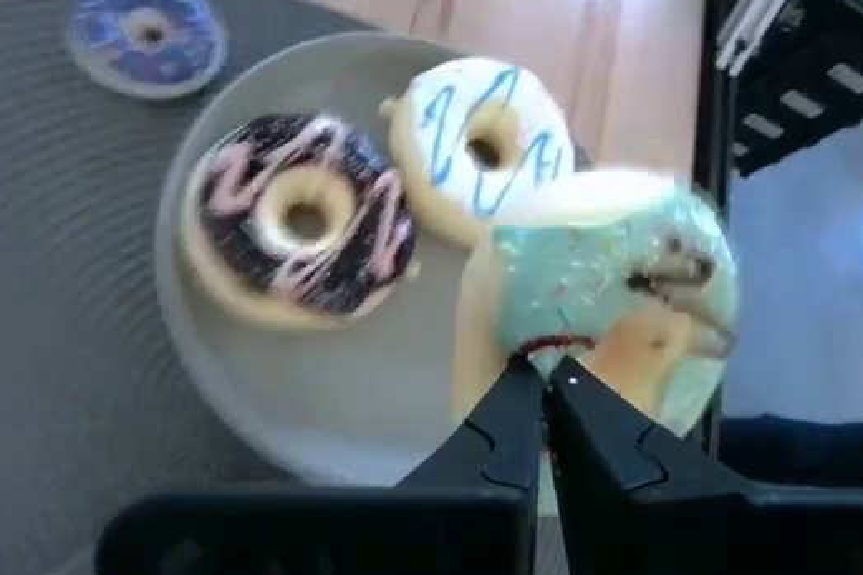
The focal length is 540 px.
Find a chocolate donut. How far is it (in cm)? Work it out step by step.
Pixel: (295, 159)
Opposite edges: (192, 208), (415, 230)
Apparent size = √((415 - 192)² + (230 - 208)²) = 224 px
Physical size ≈ 7.7 cm
Distance from the camera = focal length · physical size / apparent size = 540 · 7.7 / 224 = 18.6 cm
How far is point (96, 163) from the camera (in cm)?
19.9
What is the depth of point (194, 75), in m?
0.205
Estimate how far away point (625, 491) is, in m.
0.060
